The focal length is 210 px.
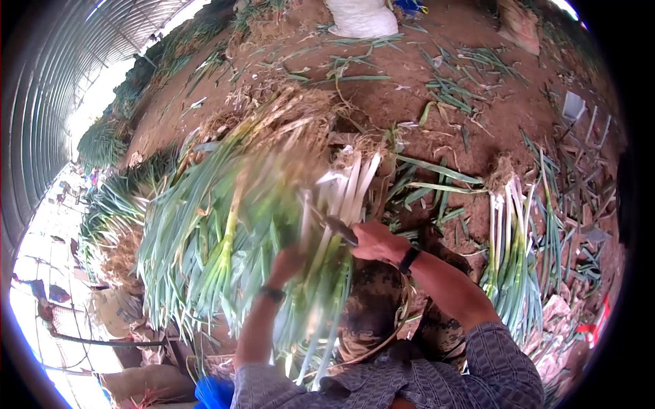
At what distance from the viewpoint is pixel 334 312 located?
0.520 meters

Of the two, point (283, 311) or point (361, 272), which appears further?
point (283, 311)

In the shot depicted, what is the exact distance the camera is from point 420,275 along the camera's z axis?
33.5cm

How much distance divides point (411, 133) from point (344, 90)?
515mm

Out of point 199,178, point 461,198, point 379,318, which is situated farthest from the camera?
point 461,198

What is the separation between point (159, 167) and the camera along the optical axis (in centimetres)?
162.1

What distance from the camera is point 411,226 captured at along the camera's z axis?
834mm

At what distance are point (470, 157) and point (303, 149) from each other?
0.822 m

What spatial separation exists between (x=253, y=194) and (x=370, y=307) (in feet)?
1.539

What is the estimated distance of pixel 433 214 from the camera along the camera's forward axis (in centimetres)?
80.8

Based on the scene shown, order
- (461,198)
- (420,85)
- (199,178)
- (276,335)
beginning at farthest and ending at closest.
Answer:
1. (420,85)
2. (461,198)
3. (199,178)
4. (276,335)

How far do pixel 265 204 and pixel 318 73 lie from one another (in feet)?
3.738

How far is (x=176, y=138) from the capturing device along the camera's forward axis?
176.0cm

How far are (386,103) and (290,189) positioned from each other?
83.1 centimetres

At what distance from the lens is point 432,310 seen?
0.363 m

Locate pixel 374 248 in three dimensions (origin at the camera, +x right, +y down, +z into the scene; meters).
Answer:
(0.122, 0.105, 0.402)

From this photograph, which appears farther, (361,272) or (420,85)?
(420,85)

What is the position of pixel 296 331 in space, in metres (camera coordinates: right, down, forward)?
(-0.048, 0.378, 0.498)

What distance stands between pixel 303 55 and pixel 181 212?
1.566m

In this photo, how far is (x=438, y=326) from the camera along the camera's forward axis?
336 millimetres

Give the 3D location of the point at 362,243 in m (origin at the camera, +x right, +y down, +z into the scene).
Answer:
(0.102, 0.099, 0.427)

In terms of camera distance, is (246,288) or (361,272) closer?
(361,272)

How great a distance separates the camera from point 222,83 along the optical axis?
71.35 inches
